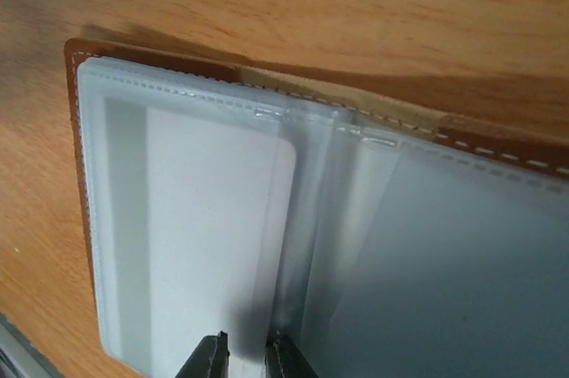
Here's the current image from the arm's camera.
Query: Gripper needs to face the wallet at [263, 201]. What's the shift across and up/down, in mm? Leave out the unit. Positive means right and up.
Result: (+3, +42)
